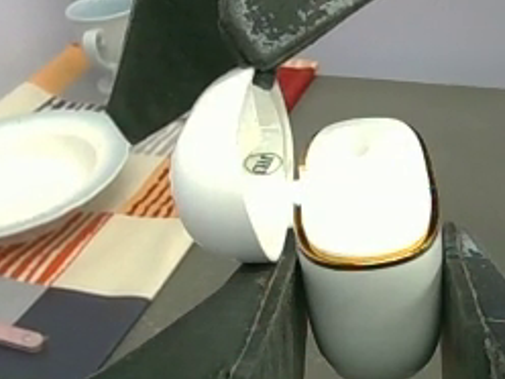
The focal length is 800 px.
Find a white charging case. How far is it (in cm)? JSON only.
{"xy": [361, 204], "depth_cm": 12.2}
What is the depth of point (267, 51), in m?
0.134
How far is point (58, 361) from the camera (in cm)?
53.1
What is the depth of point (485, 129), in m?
0.754
